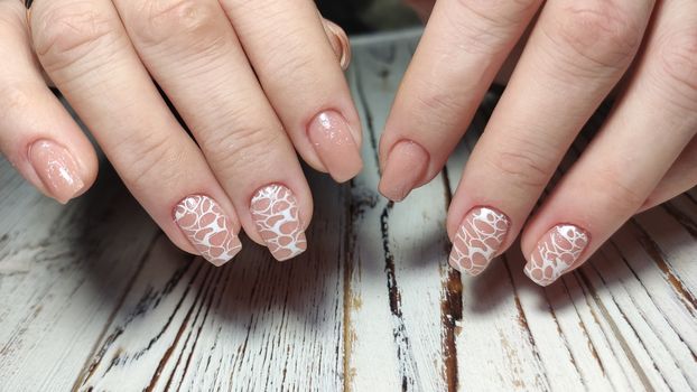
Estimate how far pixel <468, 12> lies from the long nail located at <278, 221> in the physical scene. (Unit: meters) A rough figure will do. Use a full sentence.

From the long nail located at <278, 221> to pixel <468, 12> it is 0.05 meters.

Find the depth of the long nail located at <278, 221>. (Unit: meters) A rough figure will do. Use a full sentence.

The distance from the camera to the long nail located at <278, 221> is 0.17 meters.

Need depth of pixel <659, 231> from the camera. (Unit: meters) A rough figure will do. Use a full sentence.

Seen from the camera, pixel <659, 231> lies at a depth of 0.18 meters.

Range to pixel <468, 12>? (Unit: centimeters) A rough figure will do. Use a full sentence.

The distance from the camera to pixel <468, 12> is 16 centimeters.

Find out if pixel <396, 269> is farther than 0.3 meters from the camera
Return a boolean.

false

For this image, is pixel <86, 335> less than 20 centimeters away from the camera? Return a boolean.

true

